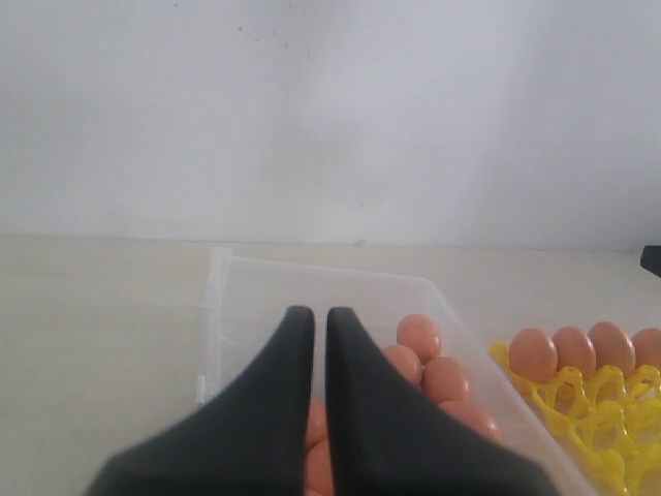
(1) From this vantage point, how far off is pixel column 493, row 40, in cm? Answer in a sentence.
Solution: From the lens, pixel column 493, row 40 is about 65.6 cm away.
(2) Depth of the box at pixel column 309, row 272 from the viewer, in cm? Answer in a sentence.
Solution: Along the camera's viewing axis, the box at pixel column 309, row 272 is 49.5 cm out.
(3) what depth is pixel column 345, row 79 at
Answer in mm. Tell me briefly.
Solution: Pixel column 345, row 79 is at a depth of 636 mm.
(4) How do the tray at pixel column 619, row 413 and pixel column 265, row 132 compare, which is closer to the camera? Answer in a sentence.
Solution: Checking the tray at pixel column 619, row 413 against pixel column 265, row 132, the one with less depth is the tray at pixel column 619, row 413.
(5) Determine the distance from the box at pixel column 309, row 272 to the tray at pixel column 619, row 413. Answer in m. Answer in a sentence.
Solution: A straight line from the box at pixel column 309, row 272 to the tray at pixel column 619, row 413 would be 0.295 m long.
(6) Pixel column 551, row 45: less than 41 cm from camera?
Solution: No
